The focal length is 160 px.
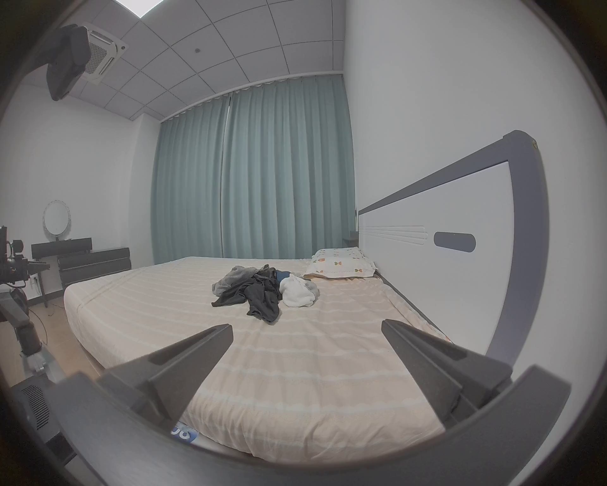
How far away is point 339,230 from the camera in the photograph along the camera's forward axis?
1910 mm

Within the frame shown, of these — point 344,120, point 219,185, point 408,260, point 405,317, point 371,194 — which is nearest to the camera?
point 405,317

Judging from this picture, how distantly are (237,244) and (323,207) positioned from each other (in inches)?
46.87

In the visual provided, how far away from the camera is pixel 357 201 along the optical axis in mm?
1649

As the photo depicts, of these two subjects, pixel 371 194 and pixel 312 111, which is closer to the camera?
pixel 371 194

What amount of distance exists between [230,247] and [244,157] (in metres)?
1.204

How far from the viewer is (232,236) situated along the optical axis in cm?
204.4

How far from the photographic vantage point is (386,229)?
79.0cm

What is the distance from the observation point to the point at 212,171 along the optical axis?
198.8 cm

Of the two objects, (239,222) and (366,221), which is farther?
(239,222)

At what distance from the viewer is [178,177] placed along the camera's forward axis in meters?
2.098

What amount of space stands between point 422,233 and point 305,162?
5.578 feet

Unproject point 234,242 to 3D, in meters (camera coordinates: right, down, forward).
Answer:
(-0.892, -0.016, 2.048)

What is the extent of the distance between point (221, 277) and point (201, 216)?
1525mm

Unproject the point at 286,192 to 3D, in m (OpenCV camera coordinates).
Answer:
(-0.191, -0.601, 1.897)

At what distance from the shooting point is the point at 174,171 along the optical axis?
6.899 feet

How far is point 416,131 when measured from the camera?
422mm

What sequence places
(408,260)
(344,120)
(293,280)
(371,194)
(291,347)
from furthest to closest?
(344,120) → (371,194) → (293,280) → (408,260) → (291,347)

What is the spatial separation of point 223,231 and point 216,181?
701 mm

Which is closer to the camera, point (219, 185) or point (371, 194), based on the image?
point (371, 194)

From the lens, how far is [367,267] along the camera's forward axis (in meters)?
0.919

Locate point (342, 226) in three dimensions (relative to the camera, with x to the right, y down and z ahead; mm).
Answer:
(464, -201, 1899)

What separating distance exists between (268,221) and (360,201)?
42.81 inches
